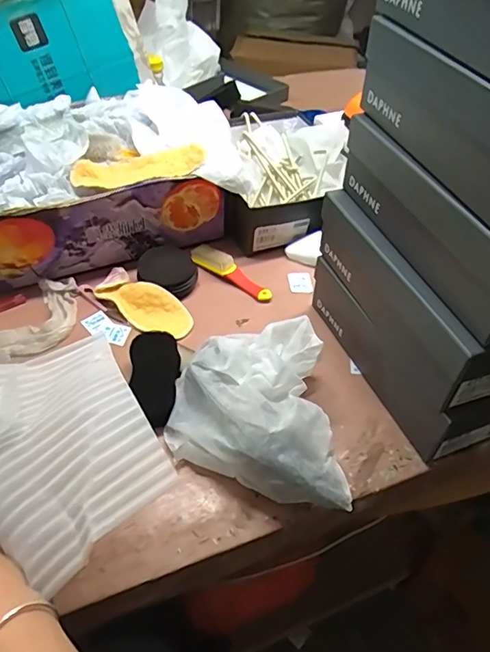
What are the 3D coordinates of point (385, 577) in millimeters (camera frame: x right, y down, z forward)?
(277, 496, 979)

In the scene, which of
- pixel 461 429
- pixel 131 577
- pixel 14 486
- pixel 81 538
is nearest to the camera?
pixel 81 538

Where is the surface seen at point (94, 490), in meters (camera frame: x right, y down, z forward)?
(-0.122, 0.134, 0.404)

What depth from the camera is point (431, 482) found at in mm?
617

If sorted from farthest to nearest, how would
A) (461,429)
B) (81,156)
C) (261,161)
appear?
1. (261,161)
2. (81,156)
3. (461,429)

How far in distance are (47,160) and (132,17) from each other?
0.415 metres

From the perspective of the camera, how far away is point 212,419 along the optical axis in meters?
0.569

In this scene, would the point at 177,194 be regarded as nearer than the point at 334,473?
No

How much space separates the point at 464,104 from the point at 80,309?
57.5 cm

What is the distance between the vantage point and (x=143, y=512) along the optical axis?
21.05 inches

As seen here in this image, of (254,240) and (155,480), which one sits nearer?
(155,480)

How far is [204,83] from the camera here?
46.85 inches

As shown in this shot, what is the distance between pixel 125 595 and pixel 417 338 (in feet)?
1.429

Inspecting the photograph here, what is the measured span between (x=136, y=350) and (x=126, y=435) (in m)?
0.240

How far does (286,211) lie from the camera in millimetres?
823

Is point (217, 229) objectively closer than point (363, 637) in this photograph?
Yes

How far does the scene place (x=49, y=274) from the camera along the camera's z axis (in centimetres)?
77.1

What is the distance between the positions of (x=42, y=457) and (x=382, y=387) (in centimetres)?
42.0

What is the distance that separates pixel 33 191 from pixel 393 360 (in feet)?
1.778

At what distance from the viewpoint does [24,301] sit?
2.448 ft

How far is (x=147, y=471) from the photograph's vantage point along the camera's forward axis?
0.403m

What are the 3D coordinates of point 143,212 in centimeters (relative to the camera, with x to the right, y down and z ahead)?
(-15.6, -17.4, 76.6)

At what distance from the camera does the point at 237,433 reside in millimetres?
527
